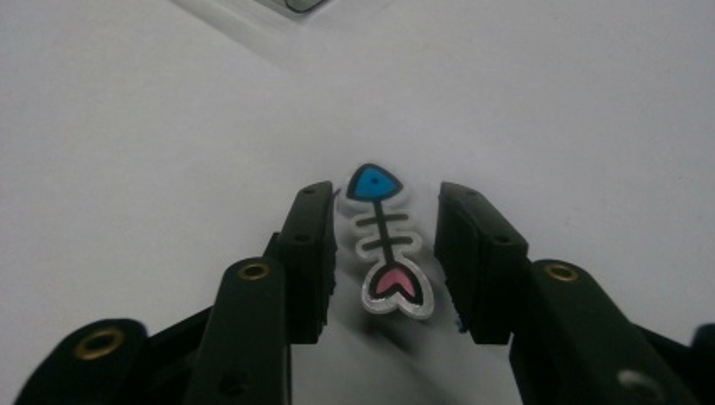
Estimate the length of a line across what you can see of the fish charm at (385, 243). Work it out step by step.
Real size ≈ 1.8 cm
Edge pixels: (356, 249), (418, 237)
Size in the image = √((418 - 356)² + (249 - 237)²) = 63 px
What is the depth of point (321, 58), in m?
0.154
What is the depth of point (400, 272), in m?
0.097
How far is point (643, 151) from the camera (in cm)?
13.1
